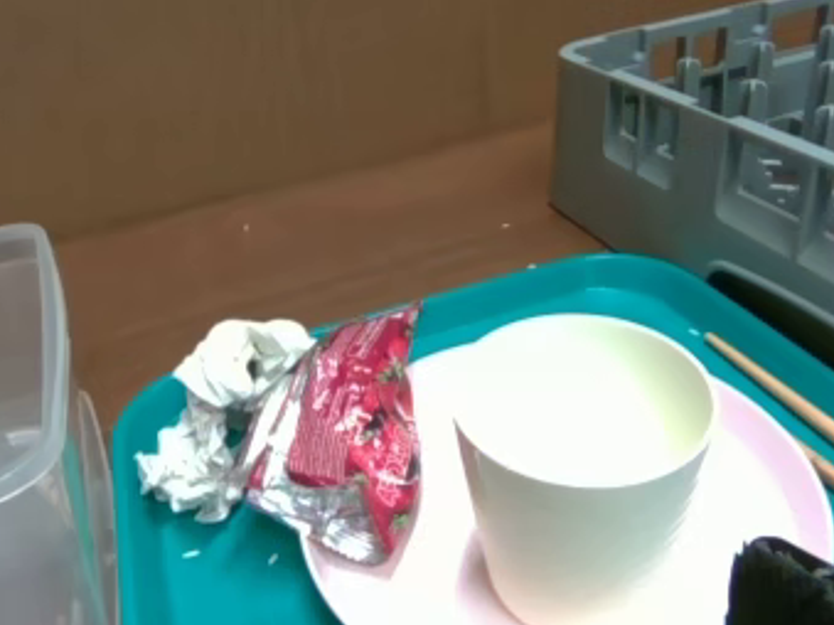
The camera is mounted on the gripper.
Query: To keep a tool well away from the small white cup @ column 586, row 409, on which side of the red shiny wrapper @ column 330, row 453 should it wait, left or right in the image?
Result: Left
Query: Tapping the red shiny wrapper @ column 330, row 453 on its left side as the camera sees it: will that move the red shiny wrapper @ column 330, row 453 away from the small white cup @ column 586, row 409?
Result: No
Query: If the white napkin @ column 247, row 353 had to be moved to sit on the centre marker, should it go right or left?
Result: Right
